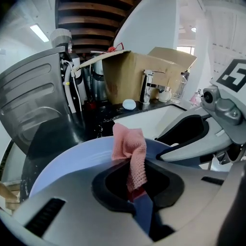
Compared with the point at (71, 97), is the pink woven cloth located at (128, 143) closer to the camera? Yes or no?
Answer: Yes
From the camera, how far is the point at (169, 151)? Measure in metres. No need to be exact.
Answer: The depth is 0.08 metres.
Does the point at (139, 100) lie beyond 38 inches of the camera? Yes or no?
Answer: No
